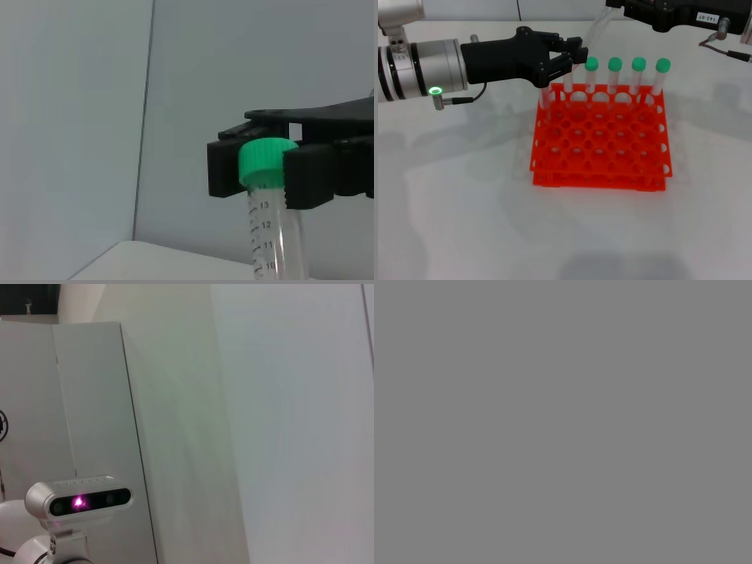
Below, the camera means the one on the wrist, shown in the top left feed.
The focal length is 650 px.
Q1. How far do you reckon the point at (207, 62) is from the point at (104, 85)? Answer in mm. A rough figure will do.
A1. About 160 mm

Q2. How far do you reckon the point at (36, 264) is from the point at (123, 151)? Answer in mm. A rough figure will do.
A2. About 214 mm

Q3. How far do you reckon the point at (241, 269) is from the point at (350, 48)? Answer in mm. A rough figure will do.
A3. About 301 mm

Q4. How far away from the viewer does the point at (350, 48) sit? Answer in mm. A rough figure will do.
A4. About 777 mm

